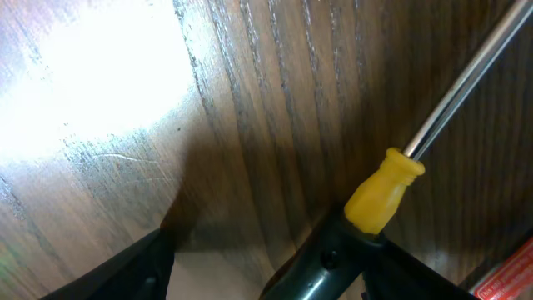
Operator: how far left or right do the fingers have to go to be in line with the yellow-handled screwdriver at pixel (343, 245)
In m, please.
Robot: Estimate: 0.023 meters right.
